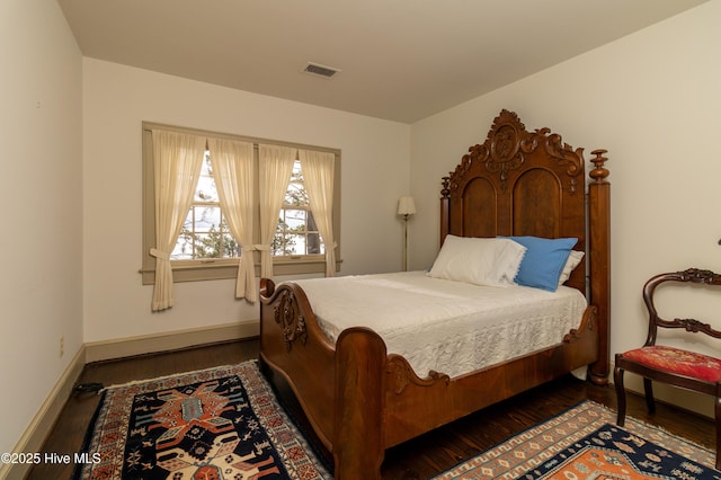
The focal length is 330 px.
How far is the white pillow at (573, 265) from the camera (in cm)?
267.2
